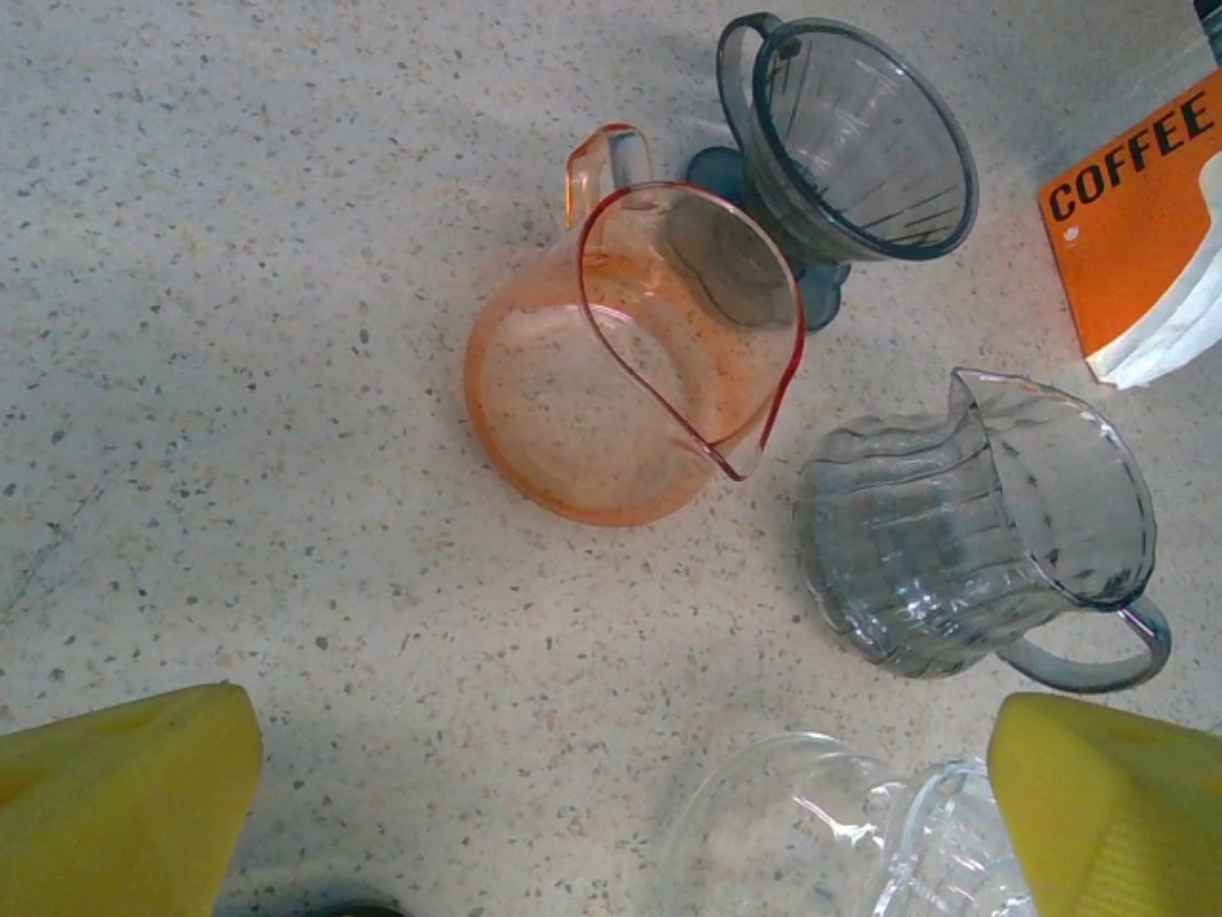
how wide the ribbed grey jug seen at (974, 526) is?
0.121 m
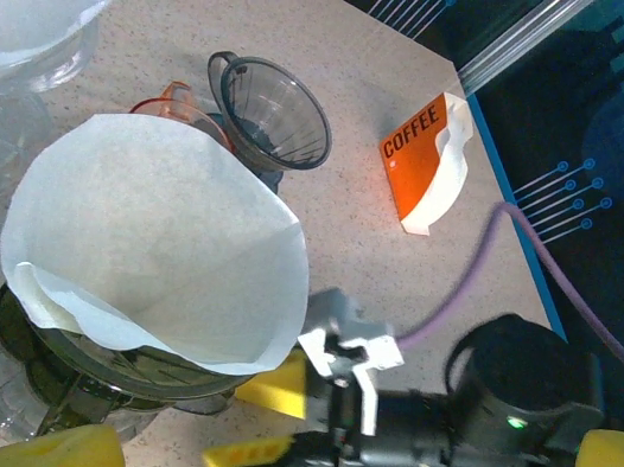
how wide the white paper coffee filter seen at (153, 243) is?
0.102 m
